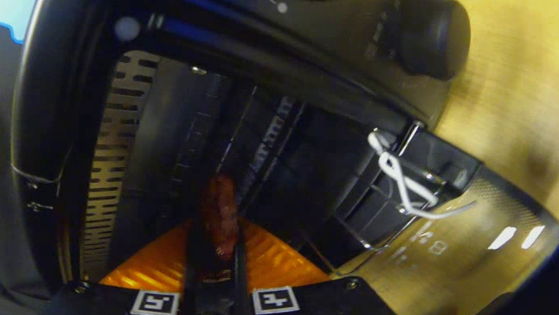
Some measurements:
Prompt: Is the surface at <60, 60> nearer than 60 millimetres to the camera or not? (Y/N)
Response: Y

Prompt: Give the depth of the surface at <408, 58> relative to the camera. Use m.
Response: 0.08 metres

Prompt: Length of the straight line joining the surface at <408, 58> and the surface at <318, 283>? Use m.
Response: 0.09 metres

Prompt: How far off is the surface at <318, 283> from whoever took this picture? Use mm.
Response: 82 millimetres

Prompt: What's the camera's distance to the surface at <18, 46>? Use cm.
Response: 20 centimetres

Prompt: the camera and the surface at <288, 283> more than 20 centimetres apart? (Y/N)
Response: N

